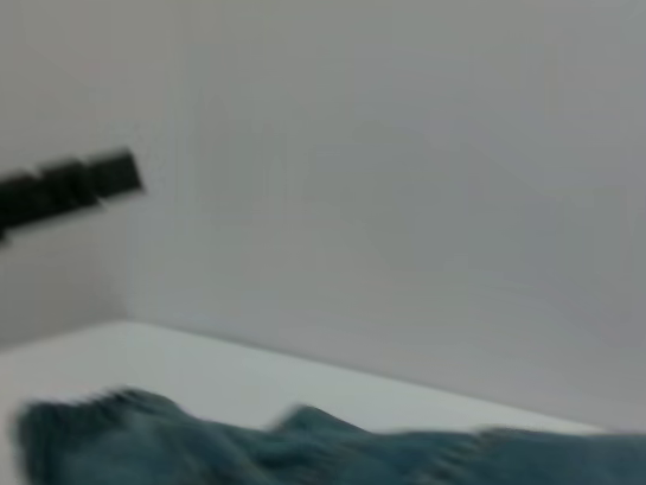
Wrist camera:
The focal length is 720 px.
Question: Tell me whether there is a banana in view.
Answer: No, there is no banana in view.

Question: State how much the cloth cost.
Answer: Can't tell from the photo.

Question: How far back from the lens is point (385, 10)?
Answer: 492 millimetres

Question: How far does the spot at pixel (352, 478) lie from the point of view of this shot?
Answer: 237 millimetres

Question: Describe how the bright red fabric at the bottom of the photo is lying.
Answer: The fabric at the bottom is blue-green rather than red, and it lies crumpled.

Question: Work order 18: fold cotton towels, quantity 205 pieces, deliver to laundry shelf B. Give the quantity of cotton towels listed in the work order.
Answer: The work order lists 205 pieces.

